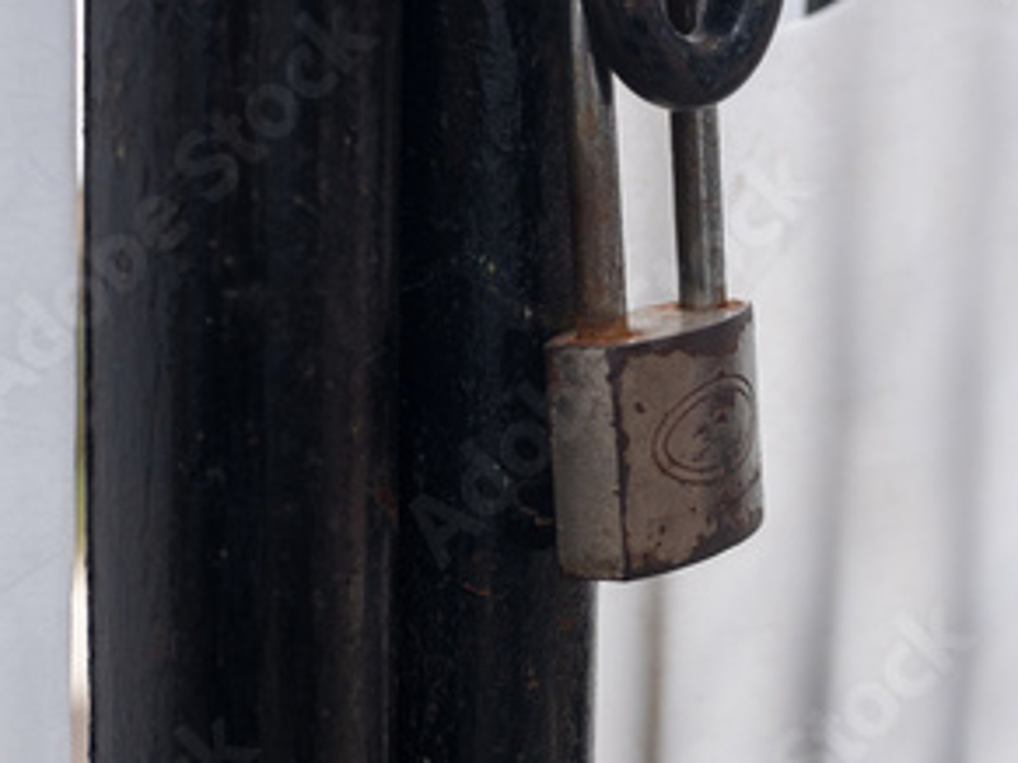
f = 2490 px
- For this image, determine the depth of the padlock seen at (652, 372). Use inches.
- Approximately 14.0 inches.
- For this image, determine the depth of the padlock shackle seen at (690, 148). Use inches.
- Approximately 15.0 inches.
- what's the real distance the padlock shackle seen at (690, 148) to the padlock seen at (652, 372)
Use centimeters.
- My estimate is 4.2 centimeters.
